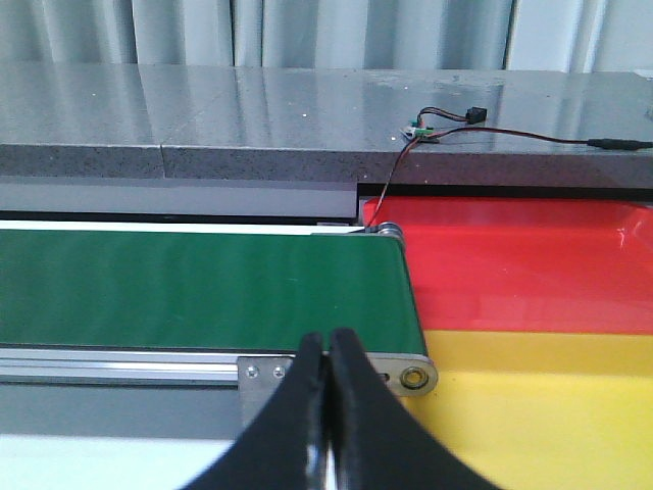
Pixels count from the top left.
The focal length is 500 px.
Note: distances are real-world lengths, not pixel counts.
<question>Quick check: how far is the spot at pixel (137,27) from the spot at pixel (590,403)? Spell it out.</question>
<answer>forty-two inches</answer>
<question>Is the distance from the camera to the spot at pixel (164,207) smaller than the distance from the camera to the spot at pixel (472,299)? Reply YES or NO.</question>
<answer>NO</answer>
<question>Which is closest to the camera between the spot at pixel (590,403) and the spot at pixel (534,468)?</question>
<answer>the spot at pixel (534,468)</answer>
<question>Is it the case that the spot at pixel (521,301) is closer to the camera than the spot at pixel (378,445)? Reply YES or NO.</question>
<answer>NO</answer>
